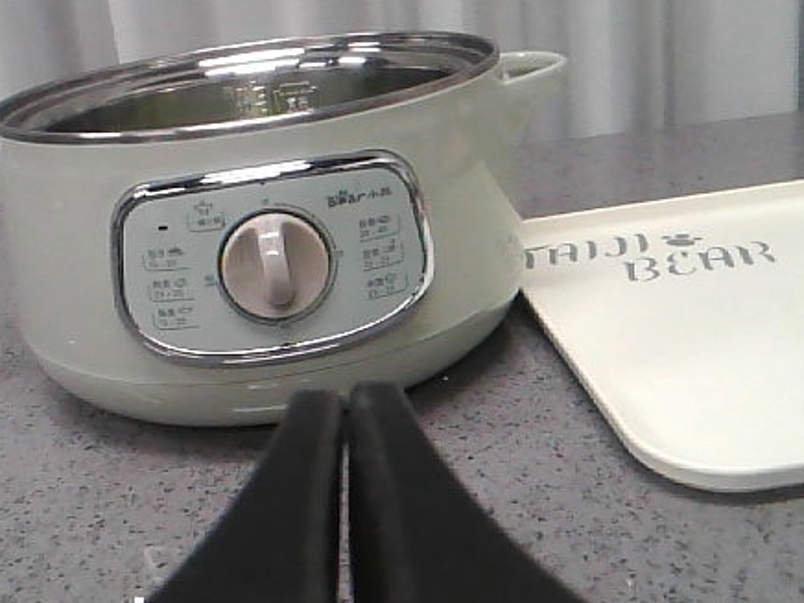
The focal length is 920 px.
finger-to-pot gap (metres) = 0.204
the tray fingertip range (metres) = 0.326
